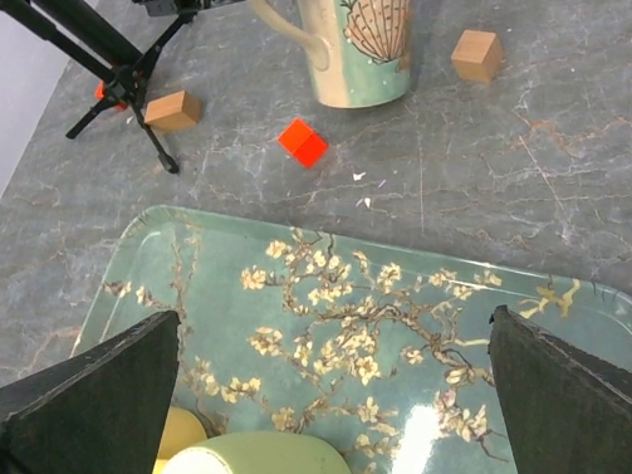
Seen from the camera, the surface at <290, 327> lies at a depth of 0.40 m.
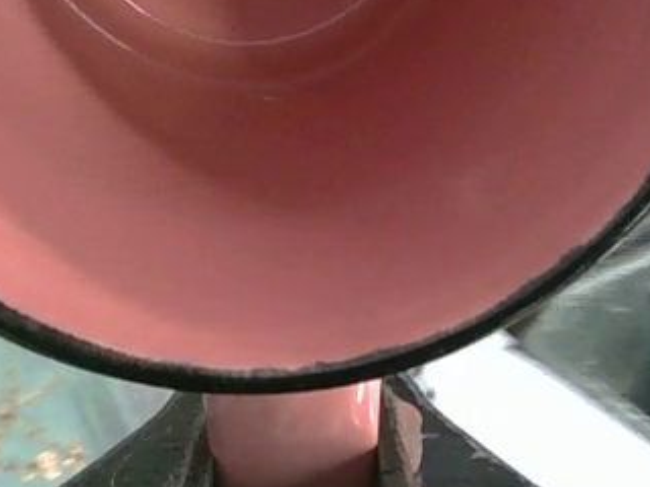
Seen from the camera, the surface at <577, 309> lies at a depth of 0.16 m.
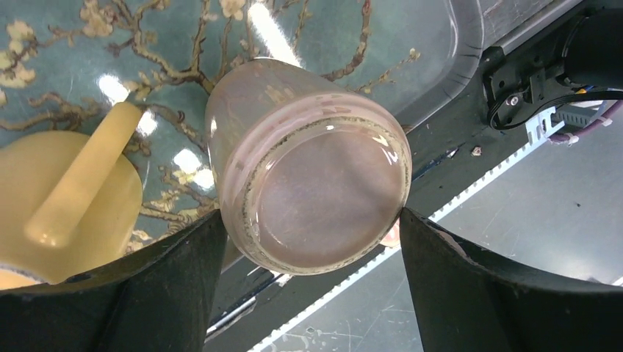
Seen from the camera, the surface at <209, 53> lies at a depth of 0.20 m.
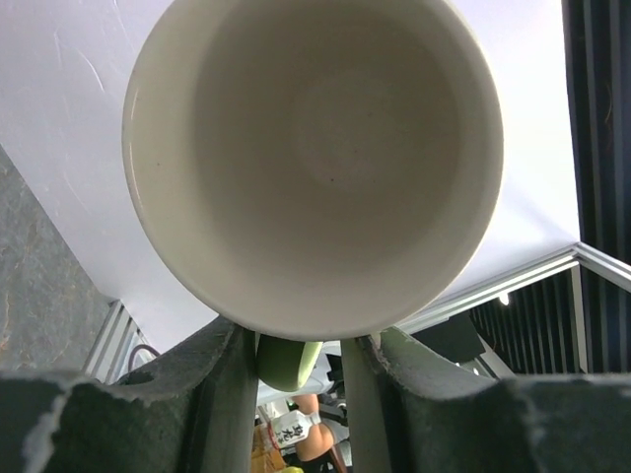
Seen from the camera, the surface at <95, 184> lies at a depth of 0.70 m.
